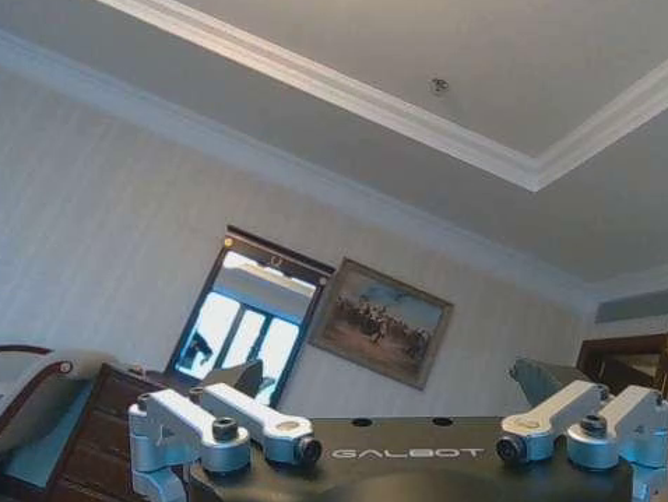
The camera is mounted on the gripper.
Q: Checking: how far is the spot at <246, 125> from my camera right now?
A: 3.577 metres
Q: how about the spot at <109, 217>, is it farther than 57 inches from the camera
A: Yes
